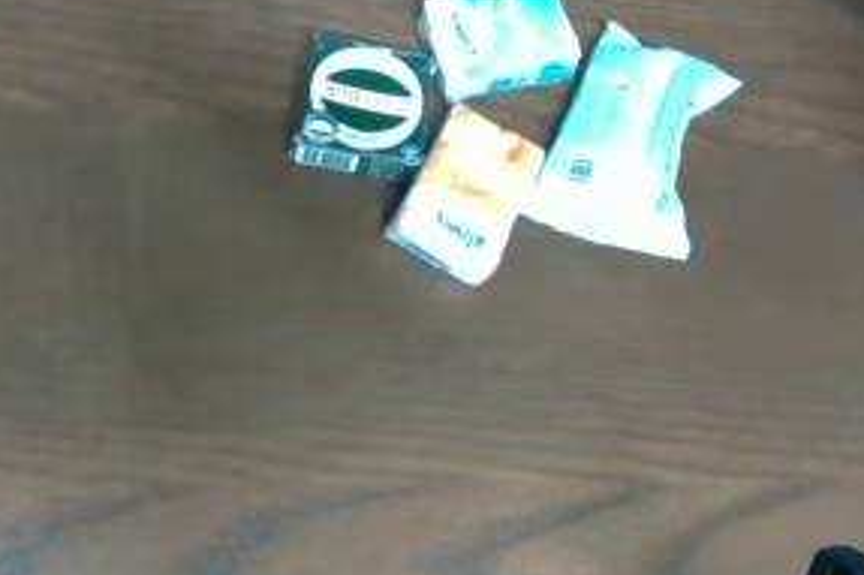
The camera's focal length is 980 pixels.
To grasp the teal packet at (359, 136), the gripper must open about 60 mm.
